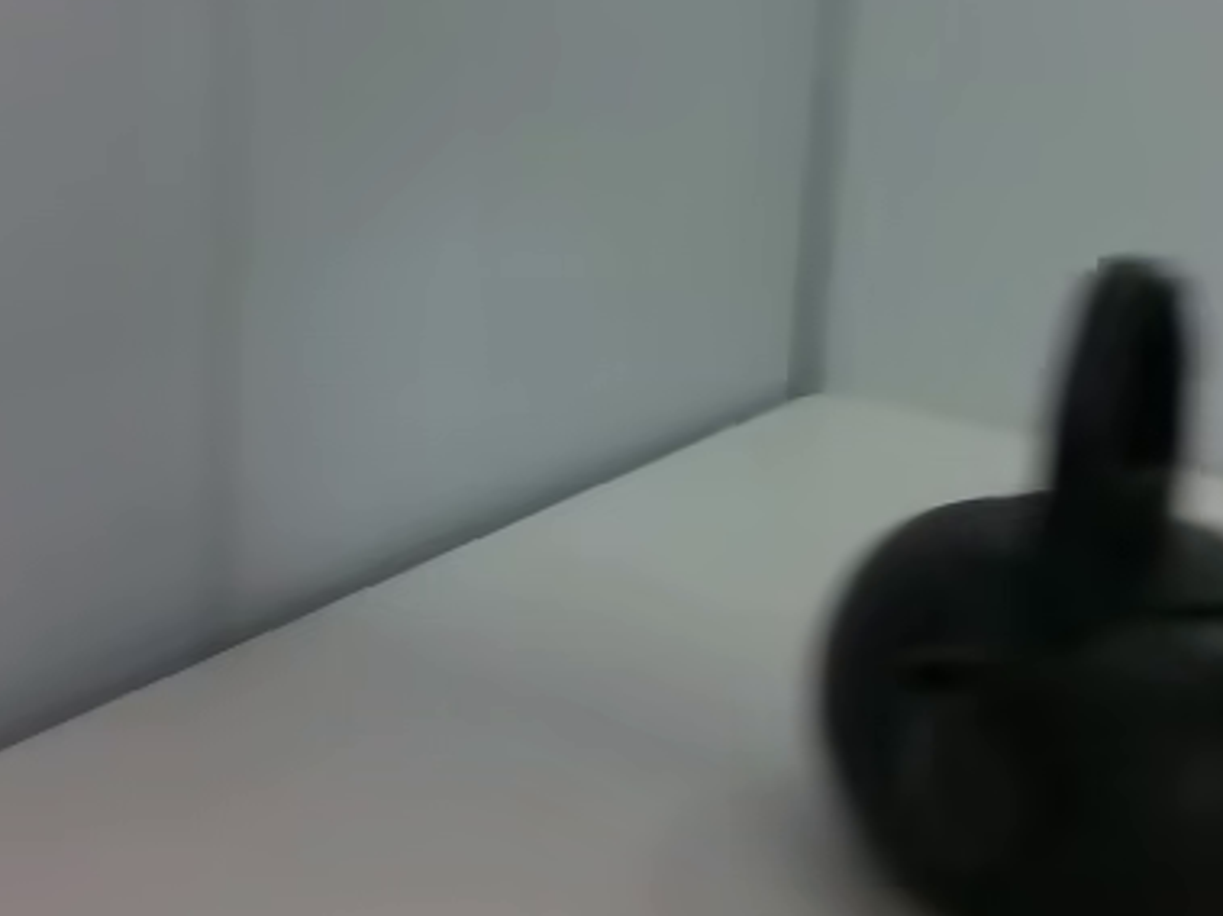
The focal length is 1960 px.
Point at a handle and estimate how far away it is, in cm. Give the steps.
Location: (1118, 420)
Edges: (1094, 621), (1139, 263)
Size in the image = sqrt((1139 - 1094)^2 + (621 - 263)^2) = 361 px
Physical size: about 8.5 cm
Depth = focal length * physical size / size in the image = 1960 * 8.5 / 361 = 46.1 cm
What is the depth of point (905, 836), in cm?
44.7
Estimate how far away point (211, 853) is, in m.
0.474
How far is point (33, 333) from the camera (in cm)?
51.0
